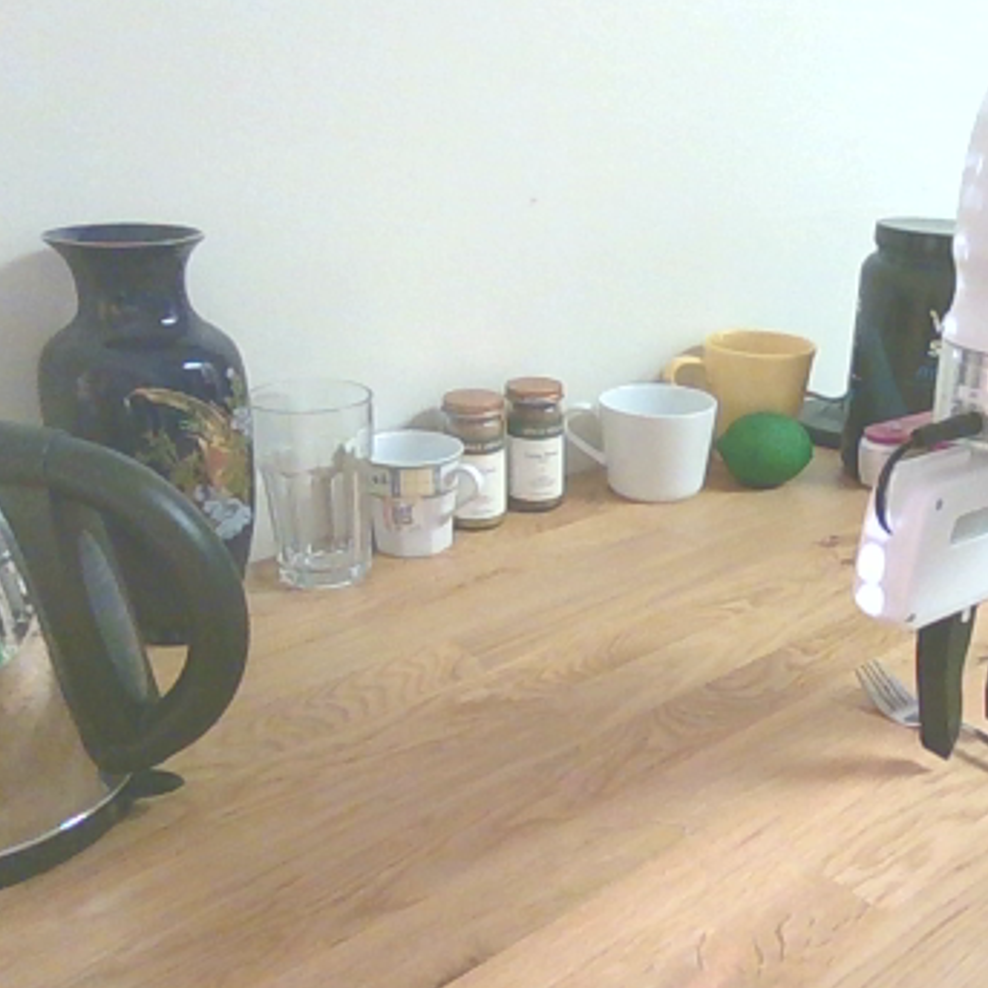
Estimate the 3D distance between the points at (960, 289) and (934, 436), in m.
0.077
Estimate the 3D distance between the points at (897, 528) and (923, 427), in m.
0.047
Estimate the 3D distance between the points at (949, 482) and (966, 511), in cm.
2.8
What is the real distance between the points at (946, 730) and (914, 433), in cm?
17.6
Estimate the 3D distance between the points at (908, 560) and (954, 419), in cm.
7.1
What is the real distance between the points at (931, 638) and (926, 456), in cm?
10.7
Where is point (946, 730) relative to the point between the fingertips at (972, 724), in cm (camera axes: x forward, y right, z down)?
-3.8, -2.4, -0.2
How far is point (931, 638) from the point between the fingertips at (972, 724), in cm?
8.6
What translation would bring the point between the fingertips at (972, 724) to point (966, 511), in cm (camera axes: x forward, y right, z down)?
-10.3, -3.1, -11.5
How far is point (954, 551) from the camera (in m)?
0.537
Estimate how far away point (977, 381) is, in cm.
53.1
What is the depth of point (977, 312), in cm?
52.6
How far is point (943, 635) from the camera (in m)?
0.574
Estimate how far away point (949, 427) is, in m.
0.524
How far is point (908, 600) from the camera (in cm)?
52.7
